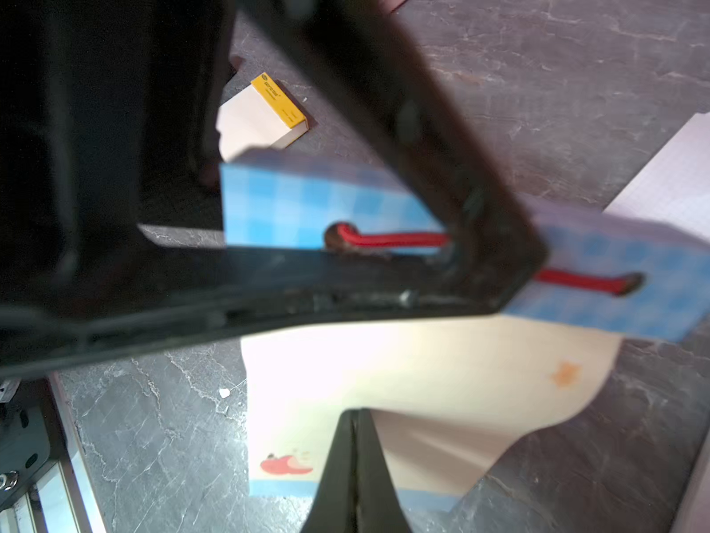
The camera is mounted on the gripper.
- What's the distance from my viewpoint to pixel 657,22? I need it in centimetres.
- 27.1 cm
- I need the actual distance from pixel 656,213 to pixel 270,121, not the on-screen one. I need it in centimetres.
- 32.8 cm
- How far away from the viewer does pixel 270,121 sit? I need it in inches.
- 11.9 in
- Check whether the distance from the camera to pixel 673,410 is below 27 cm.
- Yes
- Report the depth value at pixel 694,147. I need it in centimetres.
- 22.4 cm
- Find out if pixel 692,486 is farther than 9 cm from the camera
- Yes
